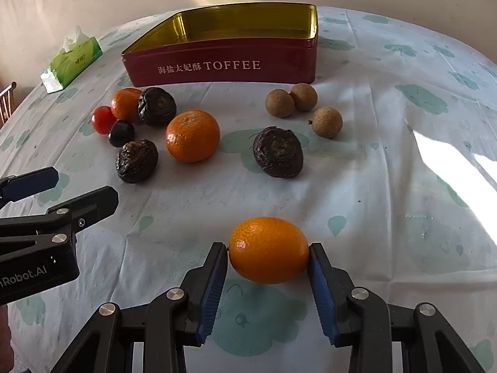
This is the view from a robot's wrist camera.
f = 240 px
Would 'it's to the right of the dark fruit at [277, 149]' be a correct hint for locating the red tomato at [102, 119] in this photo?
No
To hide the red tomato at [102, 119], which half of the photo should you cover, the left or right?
Left
